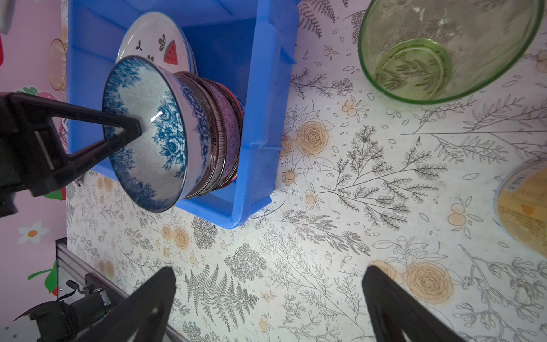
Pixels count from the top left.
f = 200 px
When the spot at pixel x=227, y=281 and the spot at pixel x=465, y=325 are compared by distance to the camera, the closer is the spot at pixel x=465, y=325.
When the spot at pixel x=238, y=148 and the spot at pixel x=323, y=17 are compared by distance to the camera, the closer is the spot at pixel x=238, y=148.
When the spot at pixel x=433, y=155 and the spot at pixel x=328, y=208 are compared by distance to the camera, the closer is the spot at pixel x=433, y=155.
